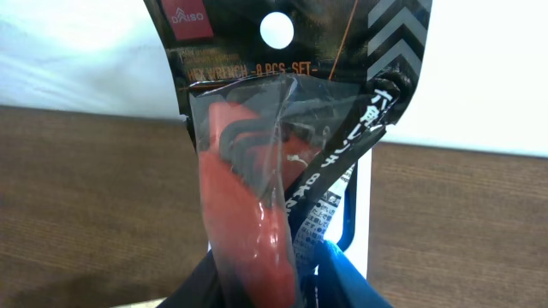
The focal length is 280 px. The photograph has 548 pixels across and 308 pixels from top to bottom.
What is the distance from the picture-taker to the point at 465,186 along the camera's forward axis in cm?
22.2

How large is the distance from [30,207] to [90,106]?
0.117 meters

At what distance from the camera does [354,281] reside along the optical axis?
65 mm

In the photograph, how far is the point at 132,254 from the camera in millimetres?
230

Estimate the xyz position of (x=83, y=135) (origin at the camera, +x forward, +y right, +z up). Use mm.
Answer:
(299, -204, 19)

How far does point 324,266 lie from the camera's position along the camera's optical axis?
7.9 centimetres

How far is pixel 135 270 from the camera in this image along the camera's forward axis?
223mm

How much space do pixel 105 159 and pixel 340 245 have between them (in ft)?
0.815

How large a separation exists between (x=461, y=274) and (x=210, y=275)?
0.664 ft

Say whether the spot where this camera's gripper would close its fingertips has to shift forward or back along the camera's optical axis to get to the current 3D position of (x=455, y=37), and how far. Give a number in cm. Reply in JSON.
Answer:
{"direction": "forward", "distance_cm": 6.1}

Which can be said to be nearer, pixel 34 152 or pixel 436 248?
pixel 436 248

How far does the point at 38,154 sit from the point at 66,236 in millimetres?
111

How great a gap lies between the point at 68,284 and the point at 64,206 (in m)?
0.073

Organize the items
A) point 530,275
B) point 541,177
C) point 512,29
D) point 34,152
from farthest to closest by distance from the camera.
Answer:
point 34,152 > point 541,177 > point 530,275 > point 512,29

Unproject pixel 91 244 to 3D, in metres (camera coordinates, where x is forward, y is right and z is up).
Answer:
(0.239, -0.157, -0.079)

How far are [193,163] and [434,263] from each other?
0.215 meters

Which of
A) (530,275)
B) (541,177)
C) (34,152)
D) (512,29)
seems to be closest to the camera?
(512,29)

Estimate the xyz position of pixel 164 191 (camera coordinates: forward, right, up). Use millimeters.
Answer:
(254, -98, -35)

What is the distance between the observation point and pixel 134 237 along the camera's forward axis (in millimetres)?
237

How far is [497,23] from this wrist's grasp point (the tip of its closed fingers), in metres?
0.165

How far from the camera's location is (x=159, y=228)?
0.238m

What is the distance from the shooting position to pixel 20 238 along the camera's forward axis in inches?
9.86

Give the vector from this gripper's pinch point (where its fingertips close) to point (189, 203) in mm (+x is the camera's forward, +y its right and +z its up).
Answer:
(151, -72, -10)

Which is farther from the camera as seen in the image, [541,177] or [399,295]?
[541,177]

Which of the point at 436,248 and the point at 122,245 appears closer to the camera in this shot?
the point at 436,248

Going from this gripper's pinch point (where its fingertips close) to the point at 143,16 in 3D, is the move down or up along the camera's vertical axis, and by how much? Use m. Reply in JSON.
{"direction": "up", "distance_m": 0.126}

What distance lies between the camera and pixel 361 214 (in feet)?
0.506
